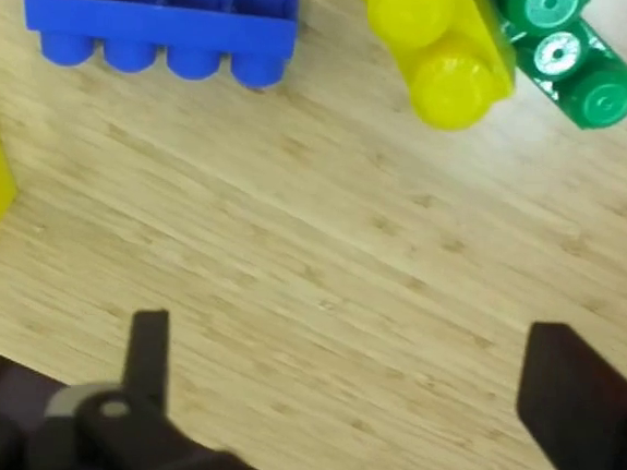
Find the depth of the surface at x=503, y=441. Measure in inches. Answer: 21.8 inches.
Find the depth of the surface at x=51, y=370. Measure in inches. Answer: 21.2 inches.
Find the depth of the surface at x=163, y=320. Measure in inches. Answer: 6.0 inches.
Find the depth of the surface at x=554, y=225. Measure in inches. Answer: 18.0 inches.
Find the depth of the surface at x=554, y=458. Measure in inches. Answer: 6.2 inches.
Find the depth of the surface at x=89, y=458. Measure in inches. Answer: 4.3 inches.
